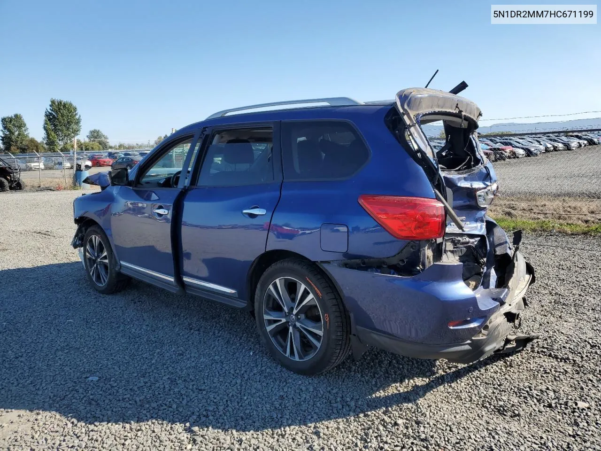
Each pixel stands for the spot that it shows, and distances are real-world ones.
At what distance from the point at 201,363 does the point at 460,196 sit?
239 cm

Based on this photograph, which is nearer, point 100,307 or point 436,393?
point 436,393

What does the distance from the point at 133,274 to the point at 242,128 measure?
195cm

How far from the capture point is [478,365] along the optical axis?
3453 mm

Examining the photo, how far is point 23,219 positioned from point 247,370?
32.8 ft

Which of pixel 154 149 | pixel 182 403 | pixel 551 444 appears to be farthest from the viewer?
pixel 154 149

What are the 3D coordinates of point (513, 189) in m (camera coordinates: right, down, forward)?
(6.85, -1.15, 14.94)

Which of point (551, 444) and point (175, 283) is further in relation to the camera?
point (175, 283)

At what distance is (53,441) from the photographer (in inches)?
105

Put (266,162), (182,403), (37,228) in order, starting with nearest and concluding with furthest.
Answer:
(182,403) < (266,162) < (37,228)

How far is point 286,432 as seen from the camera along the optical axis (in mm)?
2727

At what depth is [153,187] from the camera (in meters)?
4.56

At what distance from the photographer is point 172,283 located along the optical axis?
4.24m

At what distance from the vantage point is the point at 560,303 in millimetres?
4617

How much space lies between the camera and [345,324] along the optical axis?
3.12 metres

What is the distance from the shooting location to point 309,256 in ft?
10.2

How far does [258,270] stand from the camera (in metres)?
3.63

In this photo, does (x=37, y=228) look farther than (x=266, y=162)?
Yes

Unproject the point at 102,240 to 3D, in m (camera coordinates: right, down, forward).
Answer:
(-2.19, 0.17, 5.16)

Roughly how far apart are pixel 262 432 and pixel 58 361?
189cm

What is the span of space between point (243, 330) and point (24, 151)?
83.3 m

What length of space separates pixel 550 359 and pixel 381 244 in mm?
1763

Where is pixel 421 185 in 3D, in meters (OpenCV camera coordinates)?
(0.74, -0.24, 2.84)
